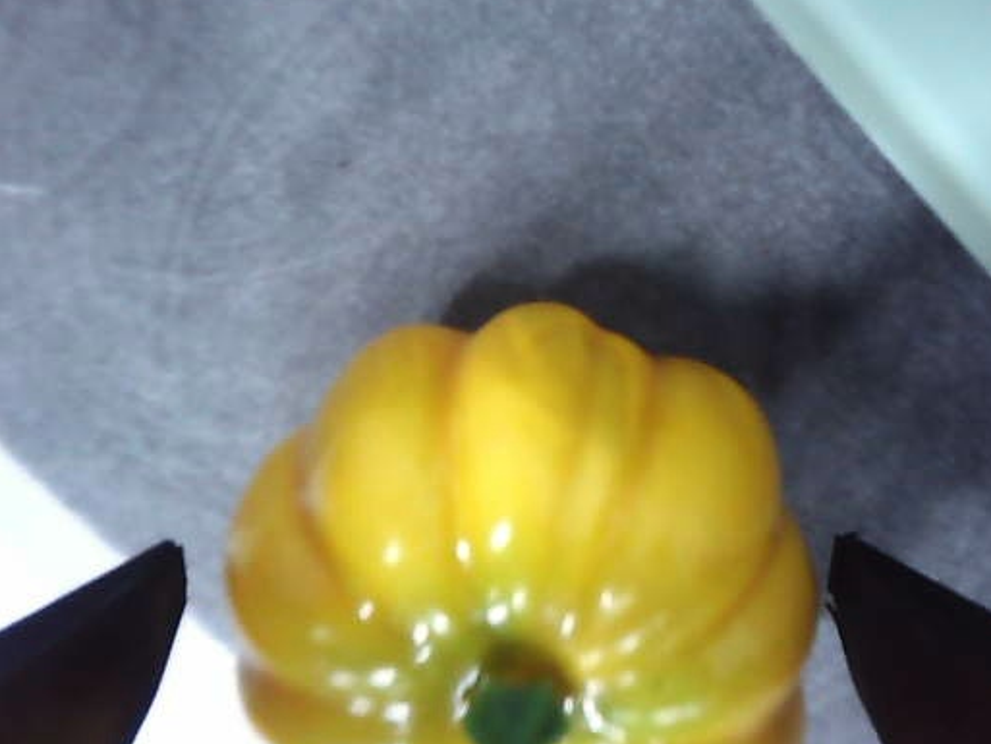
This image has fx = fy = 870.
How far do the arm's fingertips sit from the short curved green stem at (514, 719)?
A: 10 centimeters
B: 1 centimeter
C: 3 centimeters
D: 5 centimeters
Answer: C
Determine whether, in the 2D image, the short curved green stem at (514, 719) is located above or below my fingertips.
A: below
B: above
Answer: A
